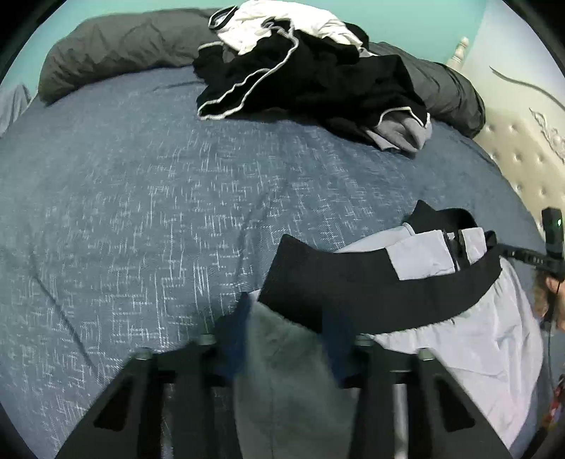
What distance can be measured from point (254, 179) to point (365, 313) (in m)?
0.149

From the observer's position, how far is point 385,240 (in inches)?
6.65

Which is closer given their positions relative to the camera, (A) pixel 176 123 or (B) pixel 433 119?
(A) pixel 176 123

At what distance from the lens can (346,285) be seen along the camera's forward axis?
0.136m

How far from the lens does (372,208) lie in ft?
0.725

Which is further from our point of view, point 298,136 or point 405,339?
point 298,136

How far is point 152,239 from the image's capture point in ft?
0.457

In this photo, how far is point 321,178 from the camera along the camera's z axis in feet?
0.745

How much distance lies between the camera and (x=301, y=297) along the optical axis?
124mm

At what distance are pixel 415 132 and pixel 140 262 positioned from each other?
0.440 m

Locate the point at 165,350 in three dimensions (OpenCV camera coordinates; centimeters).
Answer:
(-7.0, 6.5, 10.3)

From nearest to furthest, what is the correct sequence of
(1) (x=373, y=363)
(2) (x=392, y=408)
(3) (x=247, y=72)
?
(2) (x=392, y=408)
(1) (x=373, y=363)
(3) (x=247, y=72)

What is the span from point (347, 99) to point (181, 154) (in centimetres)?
23.7

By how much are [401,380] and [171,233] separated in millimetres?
165

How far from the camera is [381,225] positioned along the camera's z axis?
0.210m

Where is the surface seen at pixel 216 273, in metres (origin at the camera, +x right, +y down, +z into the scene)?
(-0.045, 0.022, 0.139)

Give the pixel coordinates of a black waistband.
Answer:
(371, 293)

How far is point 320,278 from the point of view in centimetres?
13.6

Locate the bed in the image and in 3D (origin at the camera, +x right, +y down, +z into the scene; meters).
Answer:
[141, 211], at (-0.116, -0.024, 0.149)
